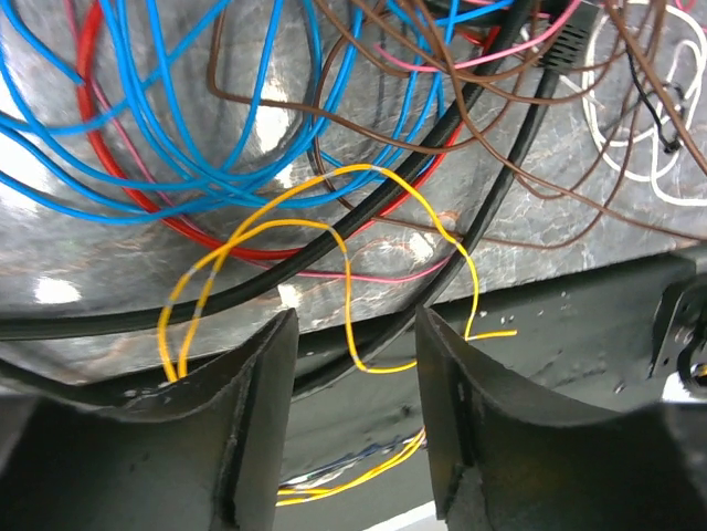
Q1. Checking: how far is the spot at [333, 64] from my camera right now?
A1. ~13.4 cm.

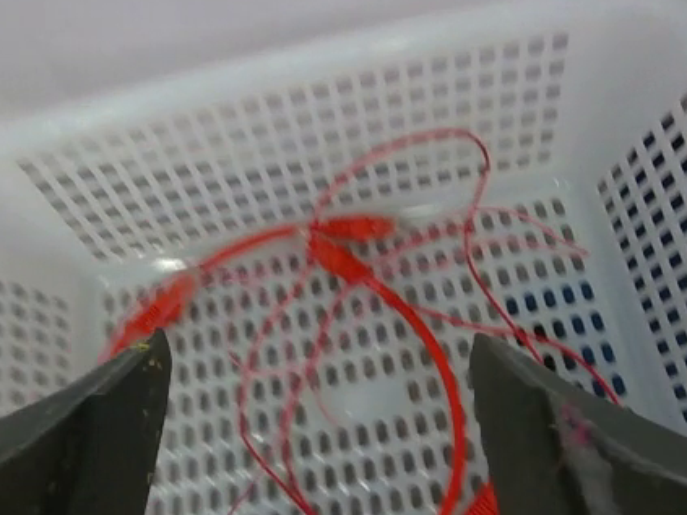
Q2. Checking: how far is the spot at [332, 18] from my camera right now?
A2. ~30.1 cm.

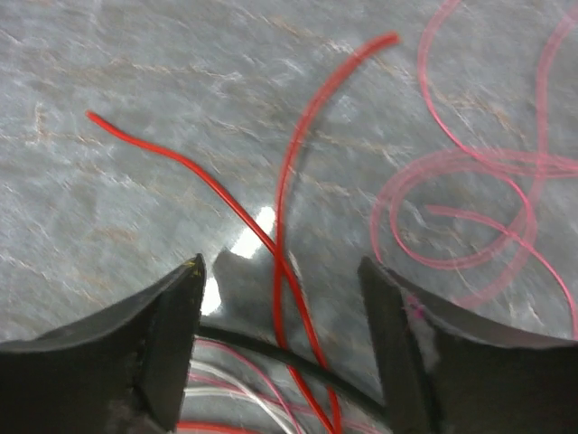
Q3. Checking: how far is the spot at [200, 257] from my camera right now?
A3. ~15.5 cm.

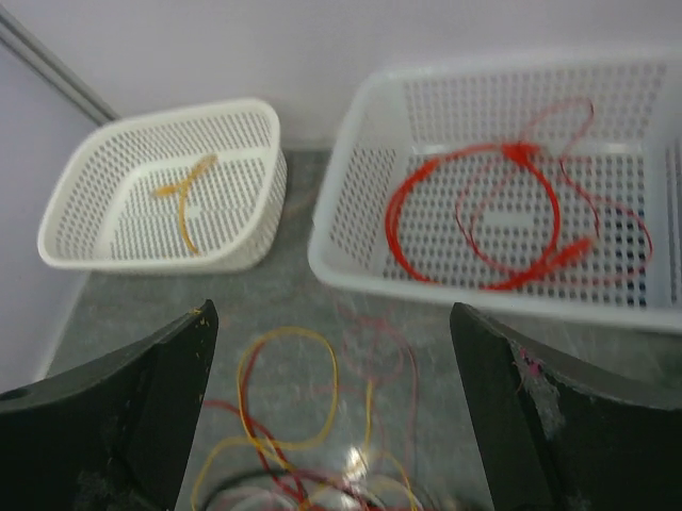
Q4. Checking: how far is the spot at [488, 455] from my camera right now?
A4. ~11.5 cm.

